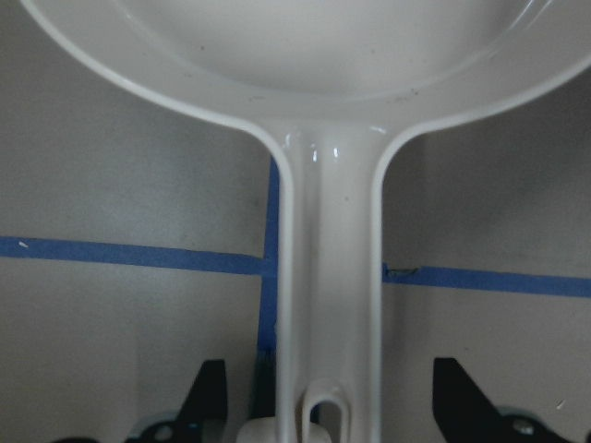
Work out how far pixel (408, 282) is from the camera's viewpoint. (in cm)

20.6

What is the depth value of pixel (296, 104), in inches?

7.0

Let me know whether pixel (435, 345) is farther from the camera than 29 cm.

no

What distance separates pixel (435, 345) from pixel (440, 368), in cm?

7.7

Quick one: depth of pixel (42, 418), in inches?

8.7

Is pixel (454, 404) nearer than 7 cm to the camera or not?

no

